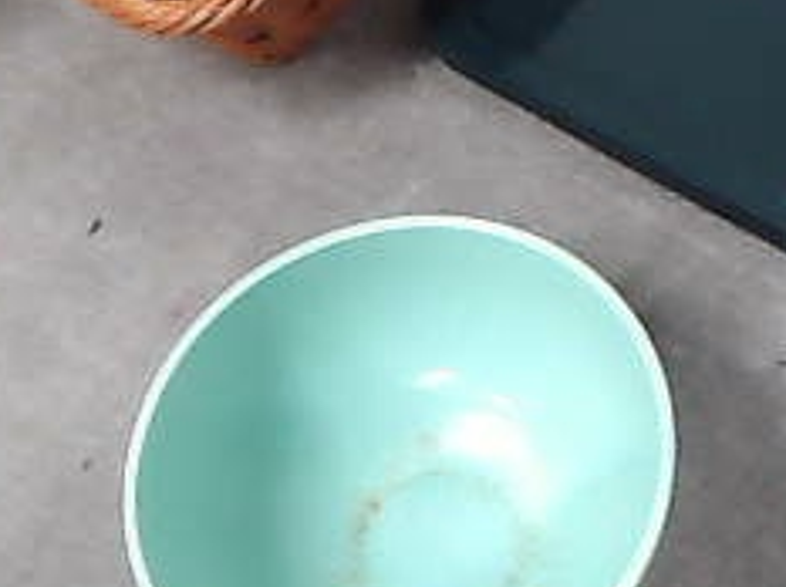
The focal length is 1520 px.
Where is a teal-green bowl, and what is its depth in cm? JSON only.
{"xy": [399, 473], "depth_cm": 38.1}
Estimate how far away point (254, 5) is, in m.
0.392
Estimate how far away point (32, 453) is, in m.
0.423
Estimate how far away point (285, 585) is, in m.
0.368
